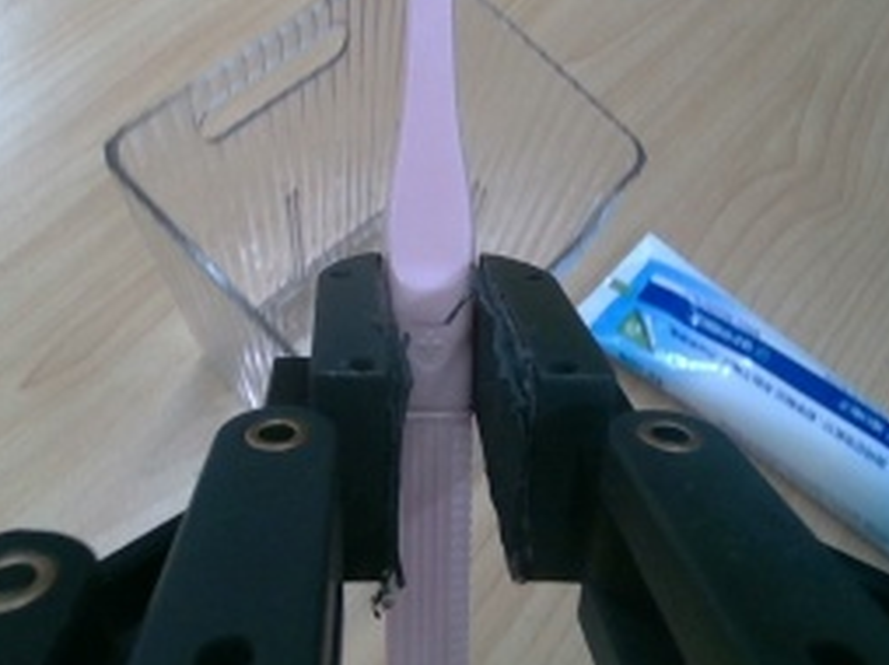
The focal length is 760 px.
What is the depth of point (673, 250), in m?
0.316
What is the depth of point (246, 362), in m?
0.212
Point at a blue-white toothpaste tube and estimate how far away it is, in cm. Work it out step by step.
Position in the image: (666, 323)
Opposite edges: (818, 500), (881, 412)
Size in the image = √((881 − 818)² + (500 − 412)²) = 108 px
True size ≈ 3.7 cm
Distance = focal length × true size ÷ size in the image = 760 × 3.7 ÷ 108 = 26.0 cm
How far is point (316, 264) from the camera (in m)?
0.298
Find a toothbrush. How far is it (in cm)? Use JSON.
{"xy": [428, 211], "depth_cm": 10.4}
